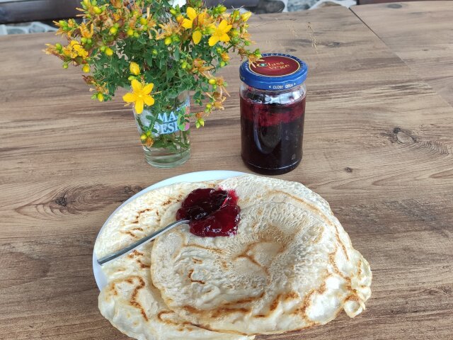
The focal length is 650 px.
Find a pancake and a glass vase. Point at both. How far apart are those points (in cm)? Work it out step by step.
Pancake: at (263, 264), depth ≈ 63.1 cm
Glass vase: at (165, 133), depth ≈ 76.3 cm
Offset in the image plane ≈ 17.1 cm
Depth offset = 76.3 - 63.1 = 13.2 cm
Distance = √(offset in the image plane² + depth offset²) = √(17.1² + 13.2²) = 21.6 cm
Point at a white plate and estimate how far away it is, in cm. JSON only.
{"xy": [161, 184], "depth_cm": 73.4}
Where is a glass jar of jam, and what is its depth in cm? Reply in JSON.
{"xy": [272, 112], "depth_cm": 73.3}
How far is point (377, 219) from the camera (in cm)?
71.5
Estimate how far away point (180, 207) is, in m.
0.695
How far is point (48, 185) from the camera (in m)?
0.787
